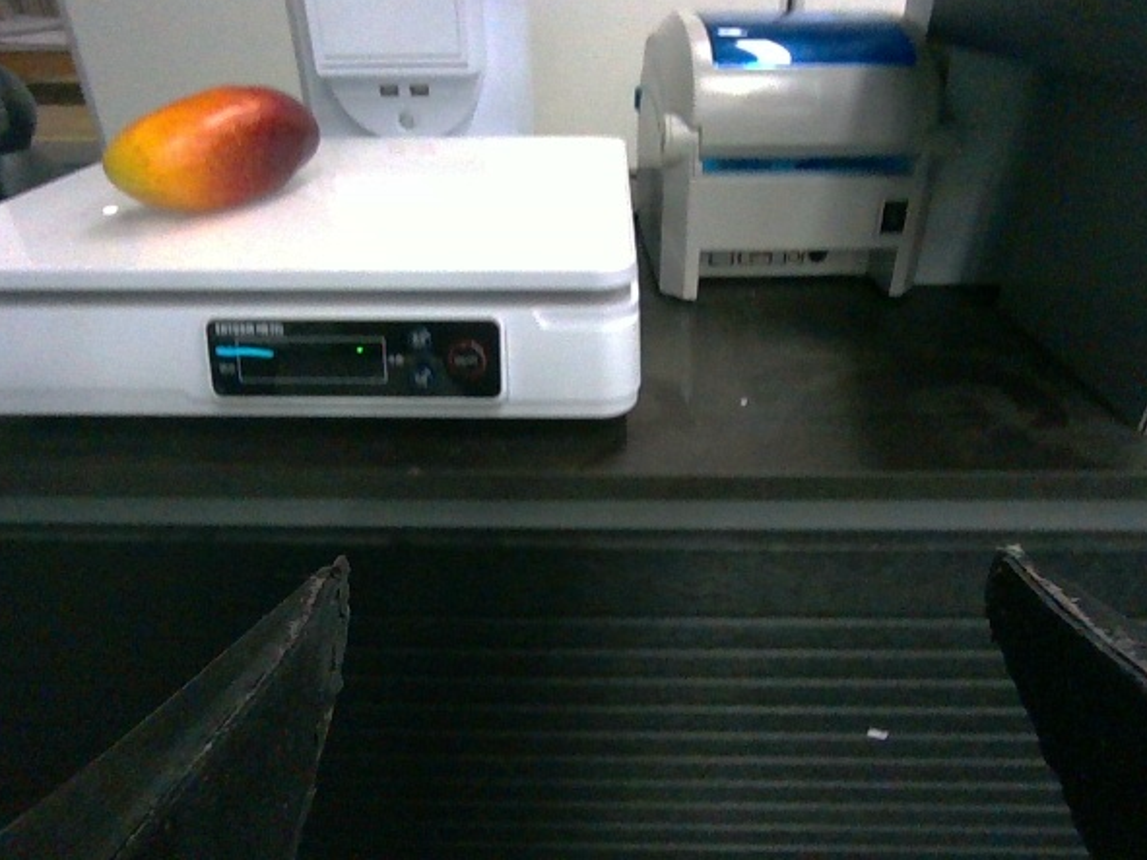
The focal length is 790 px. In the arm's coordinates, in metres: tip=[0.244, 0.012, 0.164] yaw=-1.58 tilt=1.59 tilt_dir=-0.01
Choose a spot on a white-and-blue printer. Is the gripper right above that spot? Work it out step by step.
White-and-blue printer: at (788, 146)
Where the gripper would land: below the image
Error right in the image ≈ 0.106 m
Error up in the image ≈ 0.421 m
Image right, in the arm's axes = (cos(yaw), sin(yaw)) = (cos(-1.58), sin(-1.58)) = (-0.009, -1.000)
Image up, in the arm's axes = (-sin(yaw), cos(yaw)) = (1.000, -0.009)
Move = error right · image right + error up · image up = 0.106 · (-0.009, -1.000) + 0.421 · (1.000, -0.009) = (0.420, -0.110) m
New position = tip + move = (0.244, 0.012) + (0.420, -0.110) = (0.664, -0.098) m
Distance to move = √(0.420² + (-0.110)²) = 0.434 m
Lined up (within 0.02 m)? 0.434 ≥ 0.02, so no
